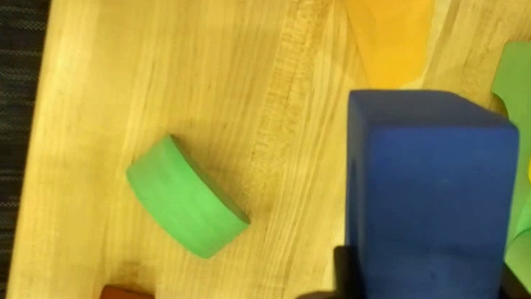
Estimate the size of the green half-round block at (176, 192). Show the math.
Real size ≈ 7.5 cm
Edges: (142, 155), (225, 244)
Apparent size = √((225 - 142)² + (244 - 155)²) = 122 px
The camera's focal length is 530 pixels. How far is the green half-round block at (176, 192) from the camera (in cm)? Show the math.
Depth = focal length × real size / apparent size = 530 × 7.5 / 122 = 32.6 cm
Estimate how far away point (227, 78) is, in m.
0.336
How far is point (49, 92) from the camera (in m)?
0.312
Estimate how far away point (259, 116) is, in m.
0.350
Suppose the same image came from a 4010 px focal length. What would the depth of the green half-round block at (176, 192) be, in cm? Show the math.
Depth = focal length × real size / apparent size = 4010 × 7.5 / 122 = 246.5 cm
